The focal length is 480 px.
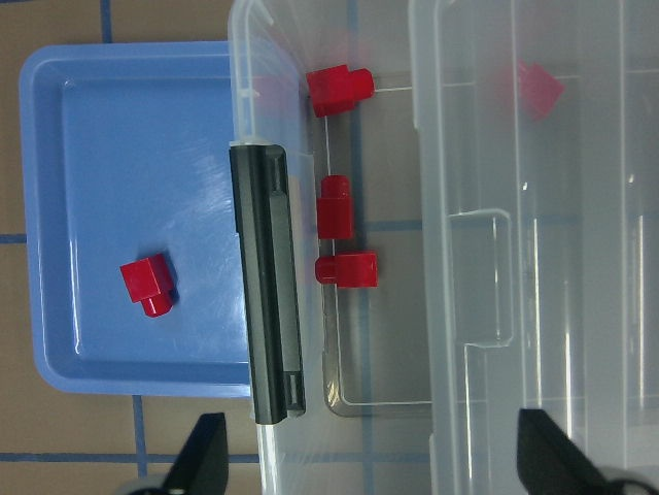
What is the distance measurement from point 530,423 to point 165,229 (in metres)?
0.41

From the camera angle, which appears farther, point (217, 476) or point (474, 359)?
point (474, 359)

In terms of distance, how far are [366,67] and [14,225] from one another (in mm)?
381

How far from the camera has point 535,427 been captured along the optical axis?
0.434ft

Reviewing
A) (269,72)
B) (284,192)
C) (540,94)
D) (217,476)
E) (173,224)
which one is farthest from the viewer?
(173,224)

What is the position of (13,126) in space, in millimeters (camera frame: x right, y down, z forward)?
(-316, -122, 472)

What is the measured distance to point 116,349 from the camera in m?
0.48

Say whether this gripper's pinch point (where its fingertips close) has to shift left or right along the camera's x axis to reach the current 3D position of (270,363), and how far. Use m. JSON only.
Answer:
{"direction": "left", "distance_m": 0.051}

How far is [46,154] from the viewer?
1.486ft

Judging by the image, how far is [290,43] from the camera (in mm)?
353

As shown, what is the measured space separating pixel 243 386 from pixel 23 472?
0.28 meters

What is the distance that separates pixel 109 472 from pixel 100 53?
419 mm

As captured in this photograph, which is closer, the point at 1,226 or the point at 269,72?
the point at 269,72

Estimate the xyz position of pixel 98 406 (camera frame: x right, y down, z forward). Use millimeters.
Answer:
(-242, 163, 494)

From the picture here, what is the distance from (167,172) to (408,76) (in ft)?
0.81

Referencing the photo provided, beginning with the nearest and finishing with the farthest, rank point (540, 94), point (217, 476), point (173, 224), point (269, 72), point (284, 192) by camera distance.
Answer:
1. point (217, 476)
2. point (284, 192)
3. point (269, 72)
4. point (540, 94)
5. point (173, 224)

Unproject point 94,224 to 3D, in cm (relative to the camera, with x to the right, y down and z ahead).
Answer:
(-23.6, -2.5, 47.4)

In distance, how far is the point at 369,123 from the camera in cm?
44.4

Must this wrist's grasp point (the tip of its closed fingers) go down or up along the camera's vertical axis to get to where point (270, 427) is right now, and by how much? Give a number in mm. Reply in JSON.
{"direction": "down", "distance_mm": 54}

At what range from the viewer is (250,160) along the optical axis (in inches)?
11.08

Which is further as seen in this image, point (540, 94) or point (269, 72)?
point (540, 94)

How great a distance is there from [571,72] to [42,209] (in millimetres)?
505

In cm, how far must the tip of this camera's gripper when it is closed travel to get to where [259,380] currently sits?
14.9

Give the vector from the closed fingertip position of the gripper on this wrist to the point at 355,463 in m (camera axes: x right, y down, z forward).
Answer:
(0.011, 0.156, 0.316)

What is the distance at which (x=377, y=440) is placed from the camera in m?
0.47

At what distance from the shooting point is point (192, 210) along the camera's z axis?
0.47 m

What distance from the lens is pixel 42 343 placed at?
0.46 m
